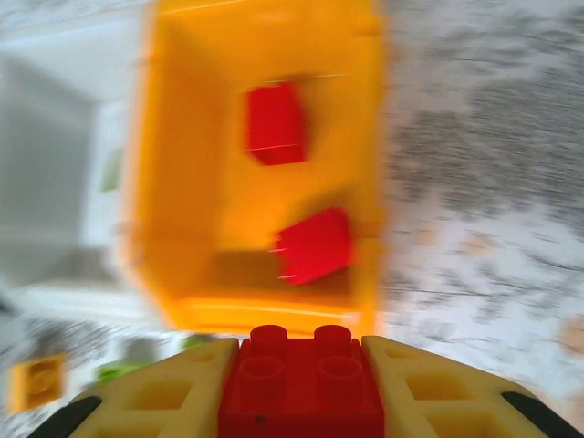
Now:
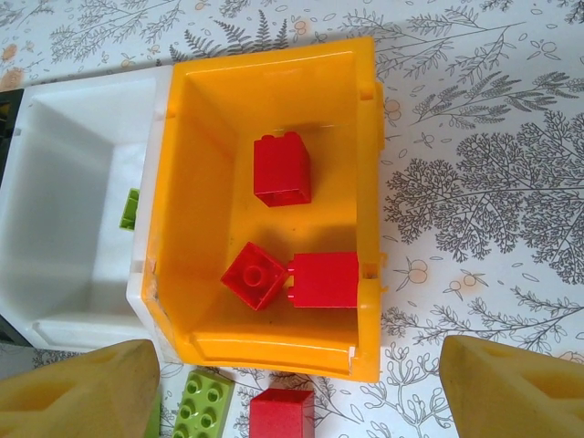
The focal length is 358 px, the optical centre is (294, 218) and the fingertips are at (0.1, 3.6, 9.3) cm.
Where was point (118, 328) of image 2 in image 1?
[107, 295]
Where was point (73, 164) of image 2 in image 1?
[51, 123]
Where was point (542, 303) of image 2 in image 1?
[557, 265]
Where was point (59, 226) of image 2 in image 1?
[39, 190]
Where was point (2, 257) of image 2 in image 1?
out of view
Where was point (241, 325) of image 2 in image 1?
[235, 290]
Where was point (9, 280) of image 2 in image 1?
out of view
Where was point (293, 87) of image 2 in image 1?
[285, 27]
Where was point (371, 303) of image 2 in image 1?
[367, 265]
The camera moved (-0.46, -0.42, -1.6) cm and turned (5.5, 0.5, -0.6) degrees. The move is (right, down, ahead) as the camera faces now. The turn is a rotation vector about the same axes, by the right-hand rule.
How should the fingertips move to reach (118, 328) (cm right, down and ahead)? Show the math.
Same point in image 1: (107, 295)
Lens distortion: small
Without the rotation = (107, 295) rotated by (-5.5, -0.5, 0.6) degrees = (97, 330)
Parallax in x = 97 − 118 = -21 px
Pixels from centre = 97 − 294 = -197 px
Depth = (focal length × move right − pixels from centre × move ahead) / parallax = (358 × (-0.46) − (-197) × (-1.6)) / (-21) = (-164.68 − 315.2) / (-21) = -479.88 / (-21) = 22.9 cm
Right of the camera ≈ -11.4 cm
Down from the camera ≈ 7.1 cm
Offset = (right, down, depth) − fingertips = (-11.4, 7.1, 22.9) − (0.1, 3.6, 9.3) = (-11.5, 3.5, 13.6) cm
Is that point where the fingertips would close? no
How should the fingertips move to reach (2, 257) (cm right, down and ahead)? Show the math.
Same point in image 1: out of view, so can't triangulate
Estimated depth ≈ 22.2 cm
Right of the camera ≈ -18.4 cm
Down from the camera ≈ 2.5 cm
Offset = (right, down, depth) − fingertips = (-18.4, 2.5, 22.2) − (0.1, 3.6, 9.3) = (-18.5, -1.1, 12.9) cm
Is that point where the fingertips would close? no
